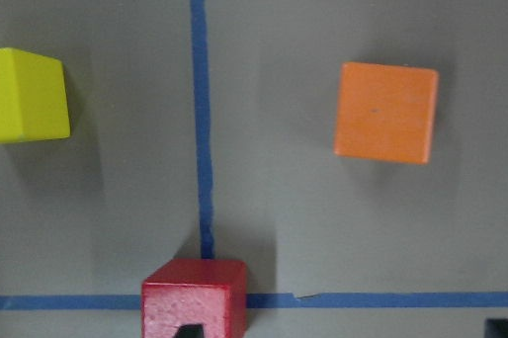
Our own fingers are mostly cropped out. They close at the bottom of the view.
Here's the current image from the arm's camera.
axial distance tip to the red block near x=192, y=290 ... 89 mm
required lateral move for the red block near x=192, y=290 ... left
